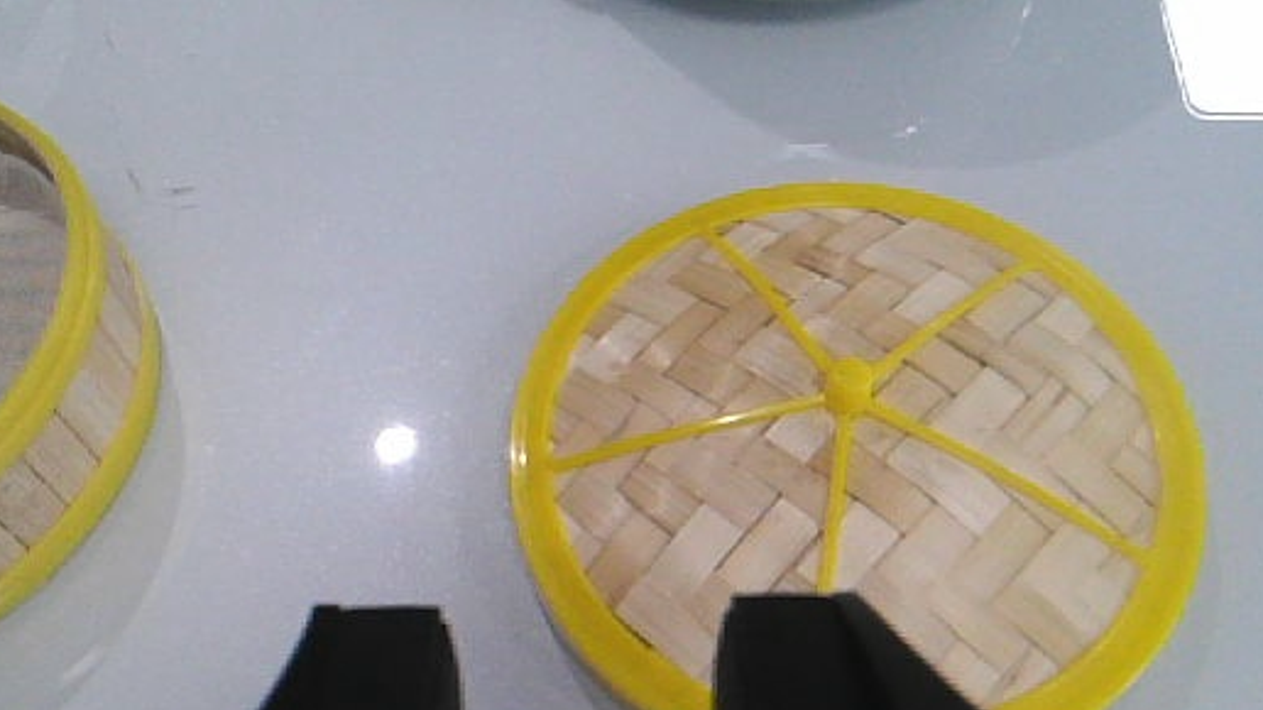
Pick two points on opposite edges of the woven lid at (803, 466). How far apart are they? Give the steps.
Real size ≈ 21.7 cm
Edge pixels: (512, 466), (1200, 466)
Size in pixels = 1200 − 512 = 688 px
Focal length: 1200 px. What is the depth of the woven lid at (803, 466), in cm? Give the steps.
Depth = focal length × real size / size in pixels = 1200 × 21.7 / 688 = 37.8 cm
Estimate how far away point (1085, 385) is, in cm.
39.1
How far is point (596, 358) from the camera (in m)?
0.415
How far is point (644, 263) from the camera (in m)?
0.440
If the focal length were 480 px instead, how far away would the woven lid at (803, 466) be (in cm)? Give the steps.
Depth = focal length × real size / size in pixels = 480 × 21.7 / 688 = 15.1 cm
